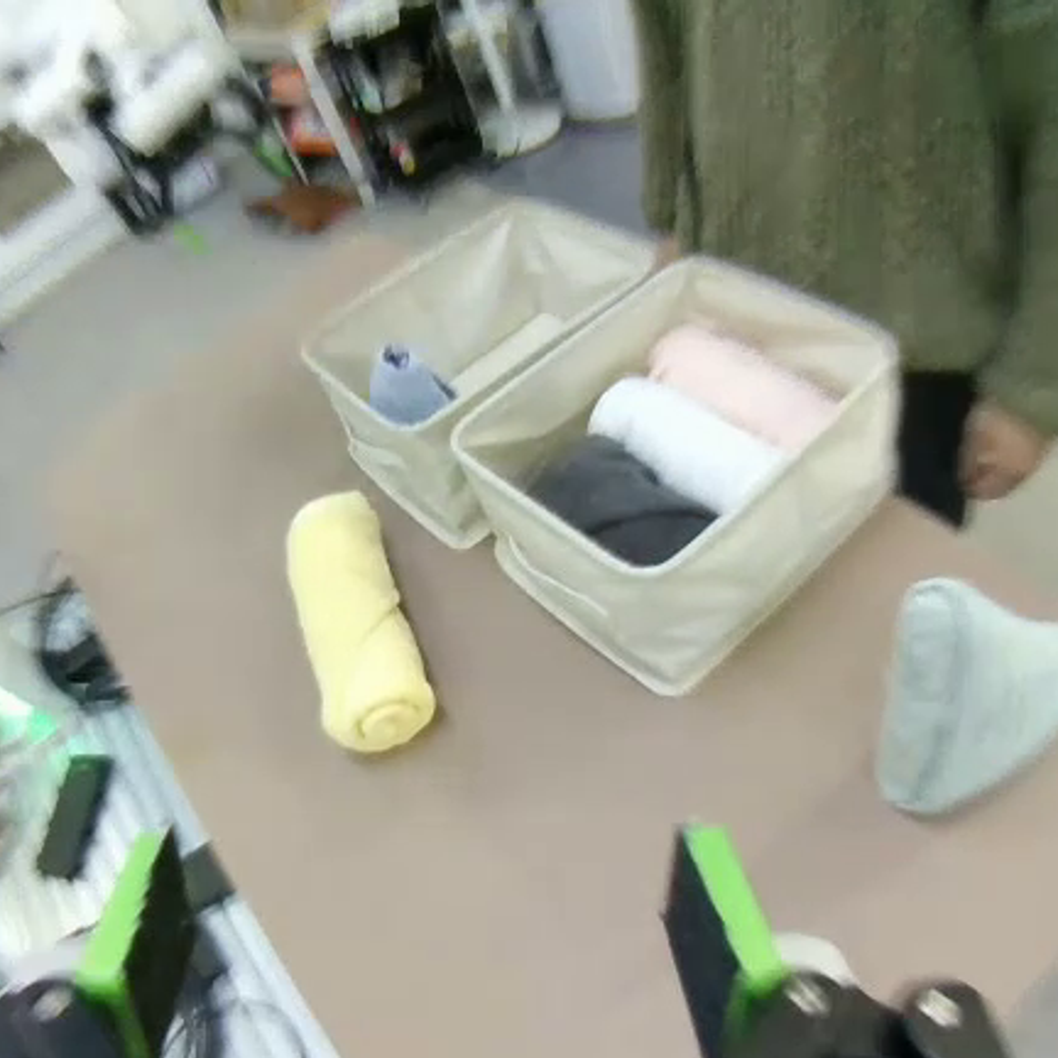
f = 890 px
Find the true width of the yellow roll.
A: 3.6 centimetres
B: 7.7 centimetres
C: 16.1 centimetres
B
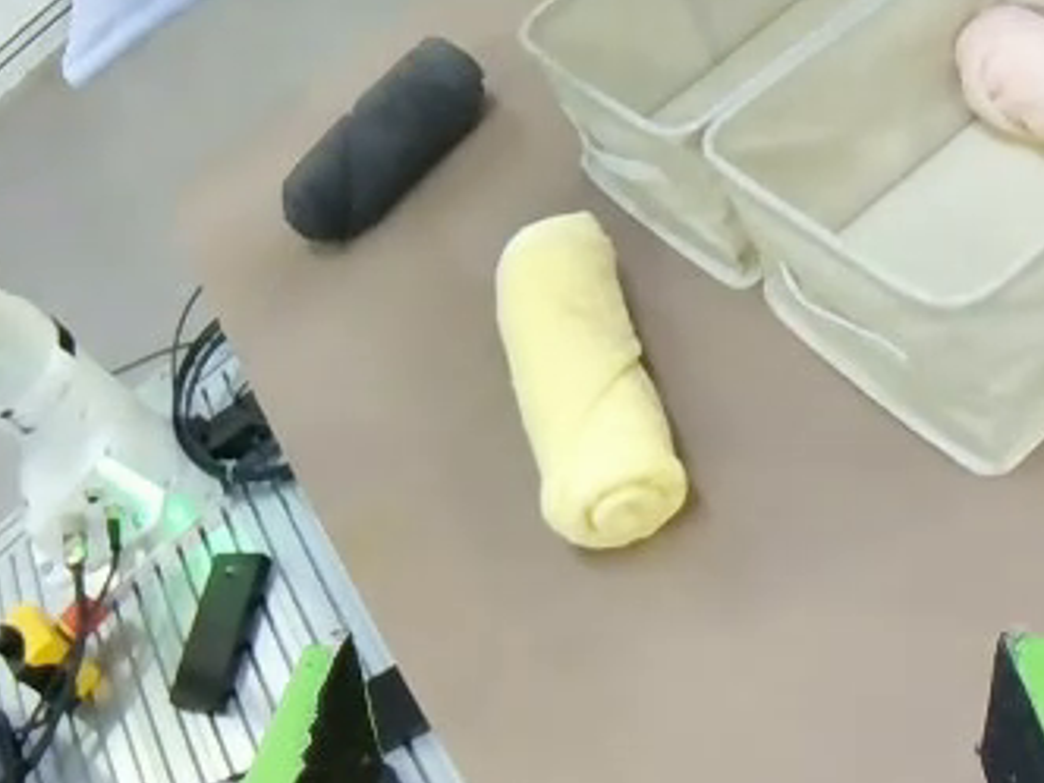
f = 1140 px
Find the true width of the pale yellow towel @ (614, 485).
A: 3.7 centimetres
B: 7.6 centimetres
B
